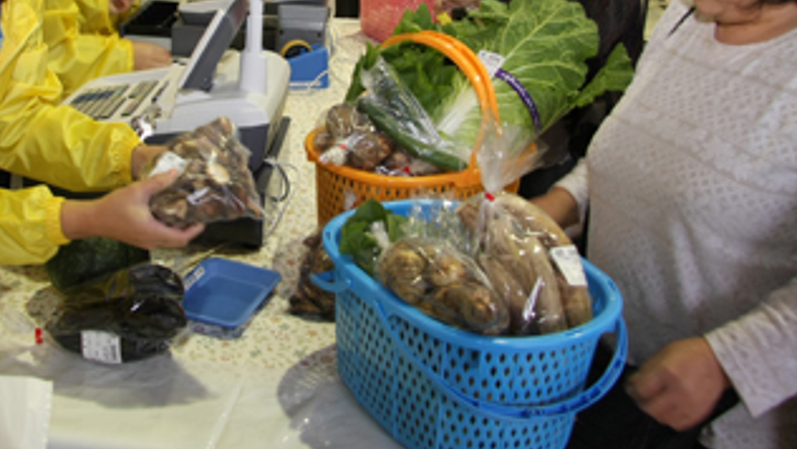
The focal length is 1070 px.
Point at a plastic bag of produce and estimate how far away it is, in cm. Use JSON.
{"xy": [523, 245], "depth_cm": 137.3}
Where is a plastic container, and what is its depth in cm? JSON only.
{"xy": [467, 374], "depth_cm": 129.0}
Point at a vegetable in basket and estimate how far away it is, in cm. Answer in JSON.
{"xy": [518, 59], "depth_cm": 195.3}
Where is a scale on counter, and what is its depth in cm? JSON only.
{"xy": [203, 87], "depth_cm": 189.6}
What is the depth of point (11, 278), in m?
1.743
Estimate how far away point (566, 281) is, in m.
1.348
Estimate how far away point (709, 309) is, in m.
1.517
